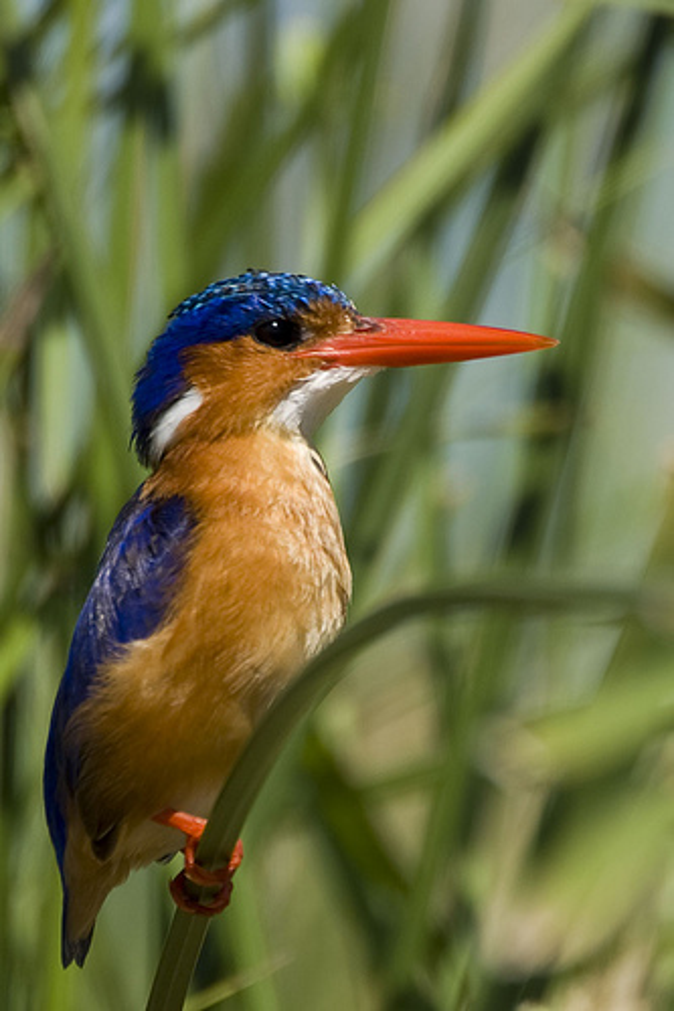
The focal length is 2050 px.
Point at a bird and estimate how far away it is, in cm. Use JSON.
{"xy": [215, 573], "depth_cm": 28.1}
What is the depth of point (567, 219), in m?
0.372
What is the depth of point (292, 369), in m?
0.297
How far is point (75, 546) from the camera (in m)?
0.334
